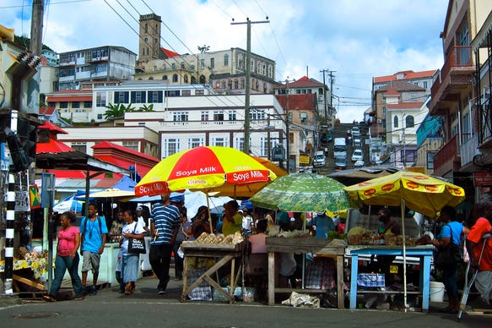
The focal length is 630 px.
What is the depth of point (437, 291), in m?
11.977
